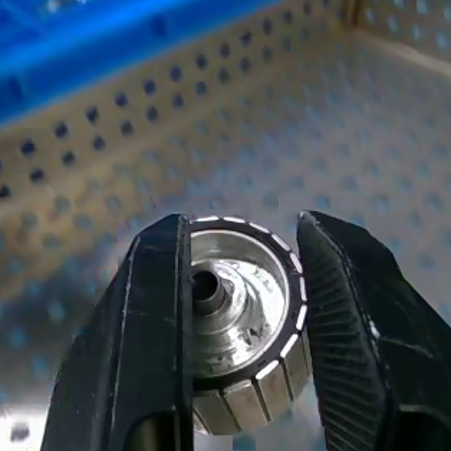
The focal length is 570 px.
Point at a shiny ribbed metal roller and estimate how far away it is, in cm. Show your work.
Position in the image: (252, 364)
Edges: (250, 223), (250, 428)
Span in pixels = 428 - 223 = 205 px
True span ≈ 3.4 cm
Distance = focal length × true span / span in pixels = 570 × 3.4 / 205 = 9.5 cm
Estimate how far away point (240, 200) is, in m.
0.218
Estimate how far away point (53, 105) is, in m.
0.225
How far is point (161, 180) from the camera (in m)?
0.228
